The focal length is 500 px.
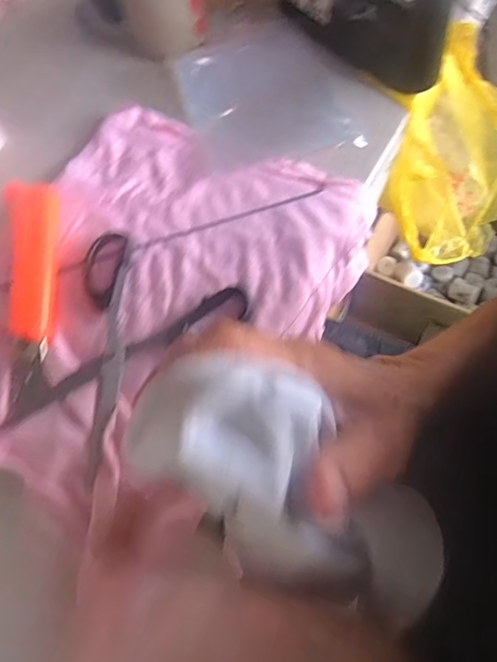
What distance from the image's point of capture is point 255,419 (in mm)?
164

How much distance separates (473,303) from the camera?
814 millimetres

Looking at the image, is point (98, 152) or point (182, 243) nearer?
point (182, 243)

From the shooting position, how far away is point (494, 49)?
1277 mm

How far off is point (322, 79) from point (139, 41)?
17.9cm

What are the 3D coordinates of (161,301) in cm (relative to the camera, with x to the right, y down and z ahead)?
(-5.9, -2.3, 36.4)

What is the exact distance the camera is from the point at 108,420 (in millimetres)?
333

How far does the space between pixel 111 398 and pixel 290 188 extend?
0.661 ft

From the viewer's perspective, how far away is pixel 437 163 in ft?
1.412

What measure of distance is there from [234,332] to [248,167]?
239 millimetres

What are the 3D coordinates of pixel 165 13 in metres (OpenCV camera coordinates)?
(-0.074, -0.285, 0.433)

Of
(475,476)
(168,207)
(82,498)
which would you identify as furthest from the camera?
(168,207)

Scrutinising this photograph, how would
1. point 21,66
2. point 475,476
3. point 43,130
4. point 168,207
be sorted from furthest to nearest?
point 21,66 > point 43,130 > point 168,207 > point 475,476

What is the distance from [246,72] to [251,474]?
0.394 m

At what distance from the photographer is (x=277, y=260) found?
36.5 cm

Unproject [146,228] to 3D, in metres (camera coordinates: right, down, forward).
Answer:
(-0.076, -0.080, 0.391)

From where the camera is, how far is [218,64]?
442mm

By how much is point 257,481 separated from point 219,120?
349mm

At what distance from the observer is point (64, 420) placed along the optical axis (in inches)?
13.29

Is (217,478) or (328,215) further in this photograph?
(328,215)

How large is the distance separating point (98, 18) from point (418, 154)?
31.7 centimetres

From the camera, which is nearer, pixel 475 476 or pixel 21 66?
pixel 475 476

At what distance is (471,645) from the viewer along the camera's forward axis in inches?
8.37
